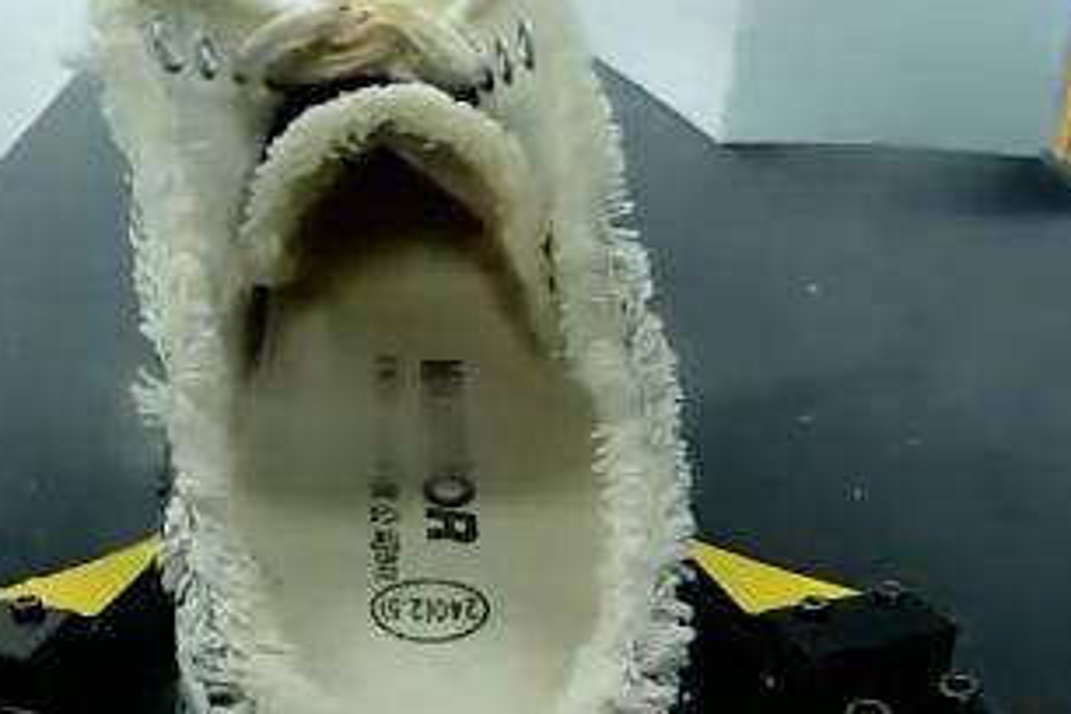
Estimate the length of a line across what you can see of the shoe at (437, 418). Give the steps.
Actual size: about 6.7 cm
Opposite edges: (168, 453), (678, 387)
Size in pixels = sqrt((678 - 168)^2 + (453 - 387)^2) = 514 px
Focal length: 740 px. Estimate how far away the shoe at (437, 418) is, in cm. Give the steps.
Distance from the camera = focal length * actual size / size in pixels = 740 * 6.7 / 514 = 9.6 cm
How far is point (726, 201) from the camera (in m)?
0.282
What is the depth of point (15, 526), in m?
0.136
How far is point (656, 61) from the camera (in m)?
0.394
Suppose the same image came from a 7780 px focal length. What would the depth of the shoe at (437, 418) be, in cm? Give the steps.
Distance from the camera = focal length * actual size / size in pixels = 7780 * 6.7 / 514 = 101.4 cm
